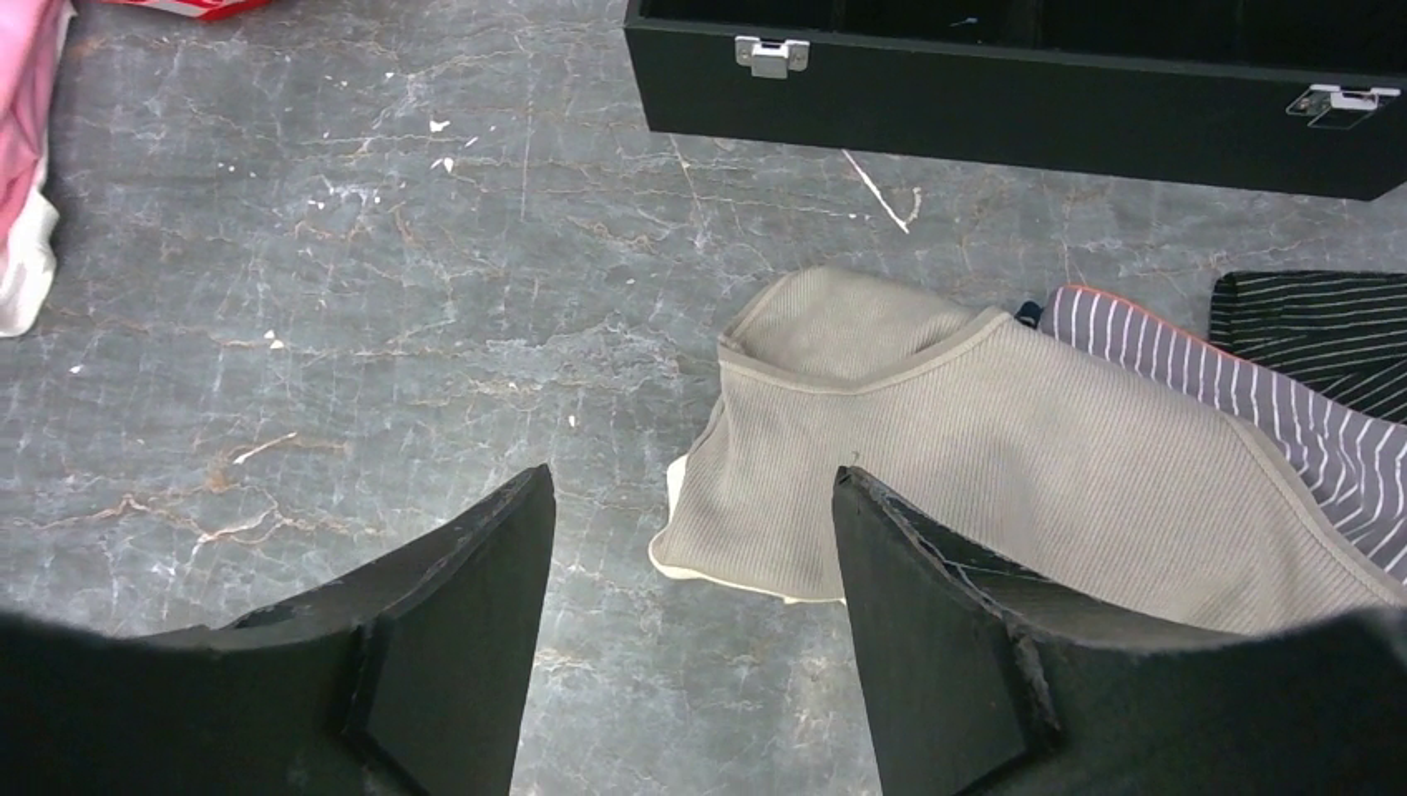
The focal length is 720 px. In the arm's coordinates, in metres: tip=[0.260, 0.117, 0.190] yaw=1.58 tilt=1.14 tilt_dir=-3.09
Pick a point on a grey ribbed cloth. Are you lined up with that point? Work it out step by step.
Grey ribbed cloth: pixel (1120, 488)
Going straight down, the gripper lands at: (724, 530)
Error right in the image ~ 0.137 m
Error up in the image ~ 0.011 m
Image right, in the arm's axes = (cos(yaw), sin(yaw)) = (cos(1.58), sin(1.58)) = (-0.009, 1.000)
Image up, in the arm's axes = (-sin(yaw), cos(yaw)) = (-1.000, -0.009)
Move = error right * image right + error up * image up = 0.137 * (-0.009, 1.000) + 0.011 * (-1.000, -0.009) = (-0.012, 0.137) m
New position = tip + move = (0.260, 0.117) + (-0.012, 0.137) = (0.248, 0.254) m
Length of the move = sqrt((-0.012)**2 + 0.137**2) = 0.138 m
Lined up (within 0.02 m)? 0.138 >= 0.02, so no
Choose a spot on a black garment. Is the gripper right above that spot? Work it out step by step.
Black garment: pixel (1306, 322)
Going straight down, the gripper lands at: (724, 530)
Error right in the image ~ 0.252 m
Error up in the image ~ 0.090 m
Image right, in the arm's axes = (cos(yaw), sin(yaw)) = (cos(1.58), sin(1.58)) = (-0.009, 1.000)
Image up, in the arm's axes = (-sin(yaw), cos(yaw)) = (-1.000, -0.009)
Move = error right * image right + error up * image up = 0.252 * (-0.009, 1.000) + 0.090 * (-1.000, -0.009) = (-0.092, 0.251) m
New position = tip + move = (0.260, 0.117) + (-0.092, 0.251) = (0.168, 0.368) m
Length of the move = sqrt((-0.092)**2 + 0.251**2) = 0.267 m
Lined up (within 0.02 m)? 0.267 >= 0.02, so no
